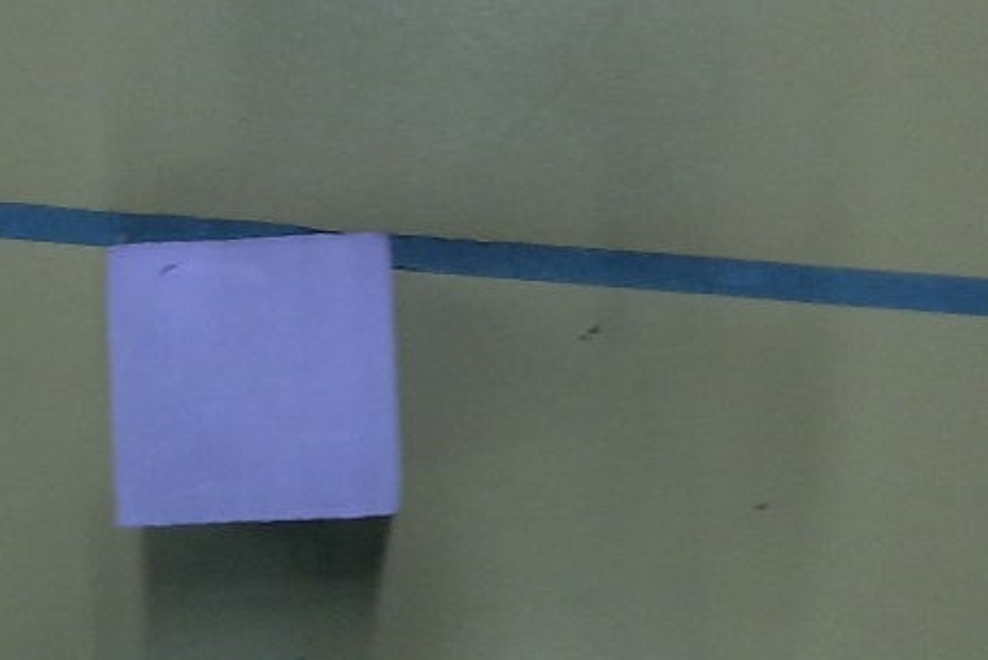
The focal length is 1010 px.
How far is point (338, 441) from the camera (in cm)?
21.4
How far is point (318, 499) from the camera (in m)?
0.213
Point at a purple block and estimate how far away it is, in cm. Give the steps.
Pixel: (253, 349)
Opposite edges: (112, 385), (395, 373)
Size in the image = √((395 - 112)² + (385 - 373)²) = 283 px
Real size ≈ 6.1 cm
Distance = focal length · real size / size in the image = 1010 · 6.1 / 283 = 21.8 cm
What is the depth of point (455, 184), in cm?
27.4
